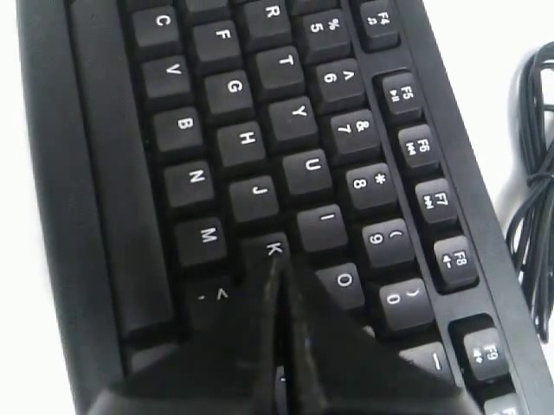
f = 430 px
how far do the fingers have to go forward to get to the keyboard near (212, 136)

~1.5 inches

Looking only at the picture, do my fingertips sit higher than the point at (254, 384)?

yes

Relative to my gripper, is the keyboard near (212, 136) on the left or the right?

left

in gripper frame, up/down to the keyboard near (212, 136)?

1.6 inches up

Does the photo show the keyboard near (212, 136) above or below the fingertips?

above

